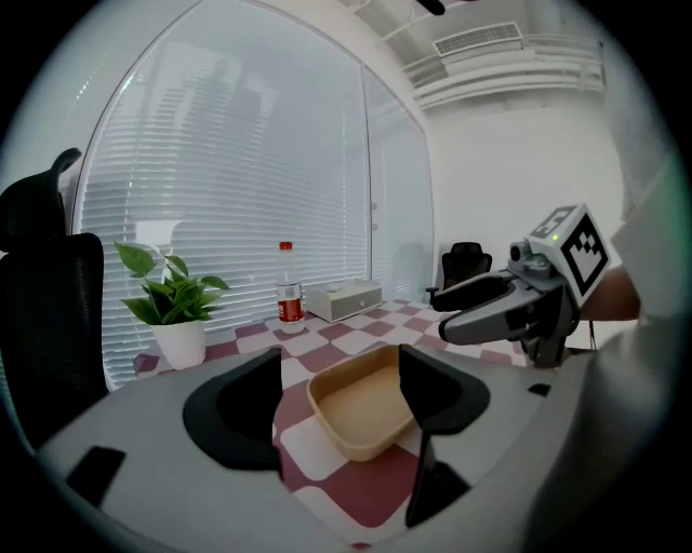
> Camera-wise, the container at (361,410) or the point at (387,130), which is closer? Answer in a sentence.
Between the container at (361,410) and the point at (387,130), the lens is nearest to the container at (361,410).
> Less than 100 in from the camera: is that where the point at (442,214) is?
yes
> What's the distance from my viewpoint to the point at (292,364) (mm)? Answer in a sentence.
From where the picture was taken, the point at (292,364) is about 258 mm away.
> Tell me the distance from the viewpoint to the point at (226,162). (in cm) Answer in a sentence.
The camera is separated from the point at (226,162) by 34.8 cm.
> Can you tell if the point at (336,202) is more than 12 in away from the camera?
yes
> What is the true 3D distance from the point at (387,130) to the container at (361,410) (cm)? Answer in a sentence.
The distance separating the point at (387,130) and the container at (361,410) is roughly 131.6 cm.
